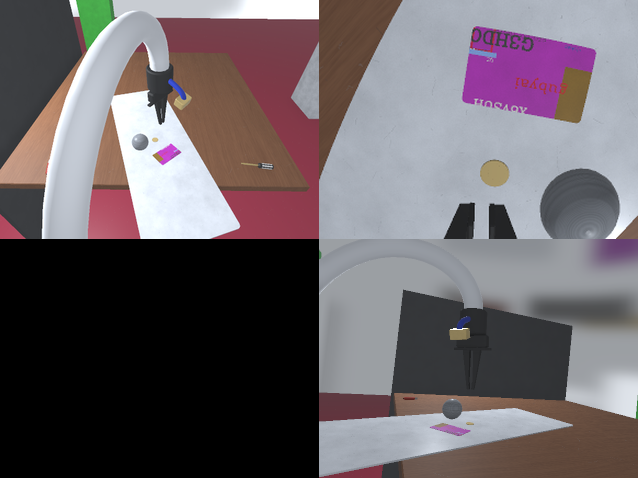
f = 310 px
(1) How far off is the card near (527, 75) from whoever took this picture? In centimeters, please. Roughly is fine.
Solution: 21 cm
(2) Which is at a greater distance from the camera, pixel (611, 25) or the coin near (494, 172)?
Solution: The coin near (494, 172)
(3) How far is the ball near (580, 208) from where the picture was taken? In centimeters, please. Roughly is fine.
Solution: 18 cm
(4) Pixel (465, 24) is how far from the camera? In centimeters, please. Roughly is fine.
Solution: 20 cm
